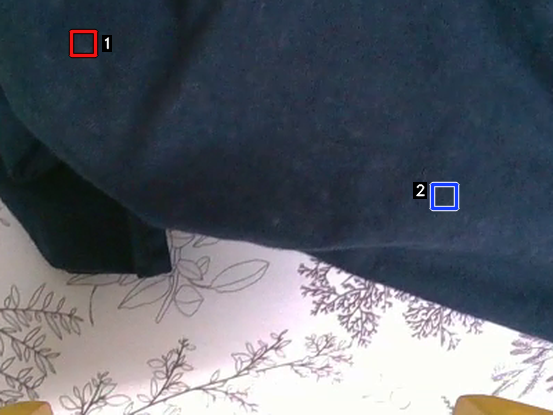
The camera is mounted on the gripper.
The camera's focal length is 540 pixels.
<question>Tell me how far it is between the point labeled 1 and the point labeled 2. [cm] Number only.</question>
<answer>11.0</answer>
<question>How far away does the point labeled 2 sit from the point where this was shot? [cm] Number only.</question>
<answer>16.4</answer>
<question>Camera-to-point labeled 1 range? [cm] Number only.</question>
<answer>13.1</answer>
